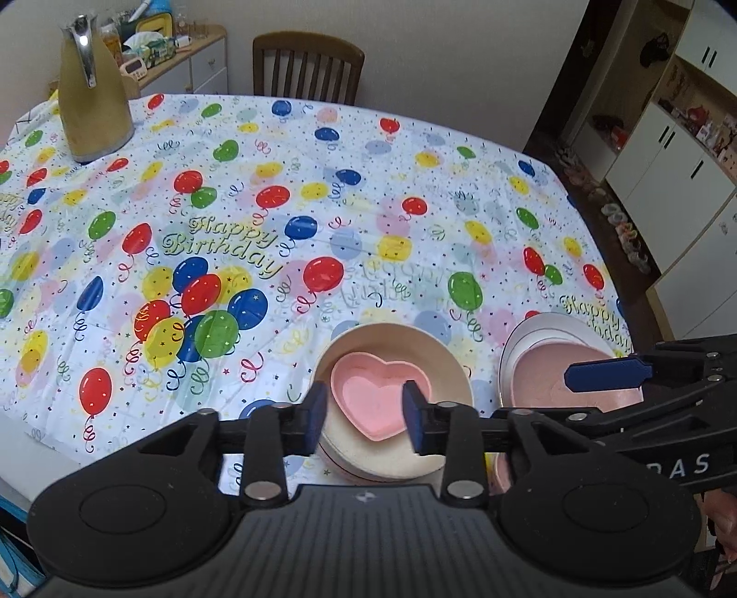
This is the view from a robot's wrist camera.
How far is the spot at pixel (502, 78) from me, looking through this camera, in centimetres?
102.0
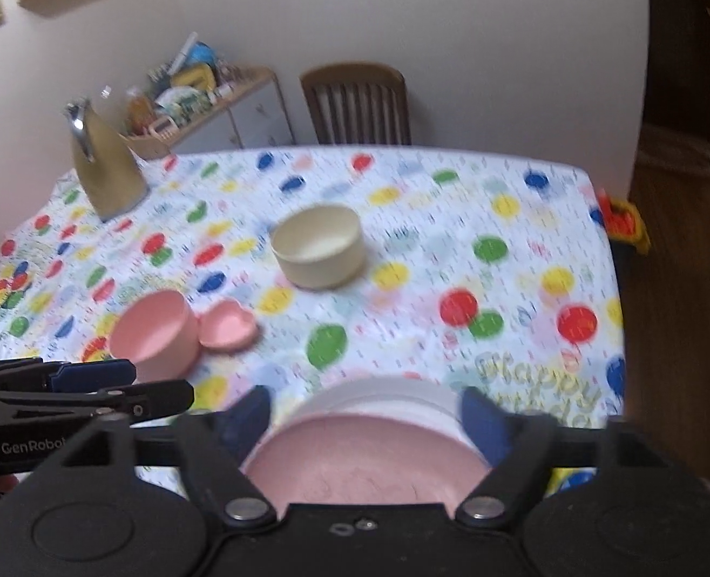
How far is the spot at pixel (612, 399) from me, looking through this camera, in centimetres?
29.1
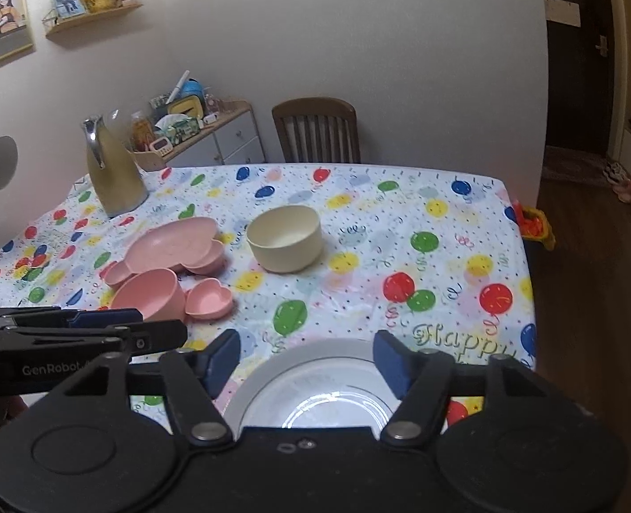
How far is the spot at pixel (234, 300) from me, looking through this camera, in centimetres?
44.4
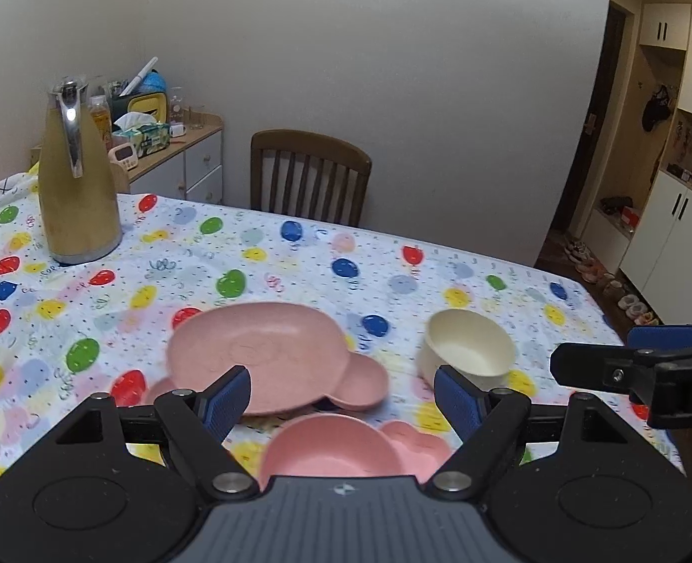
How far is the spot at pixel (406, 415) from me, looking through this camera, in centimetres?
36.0
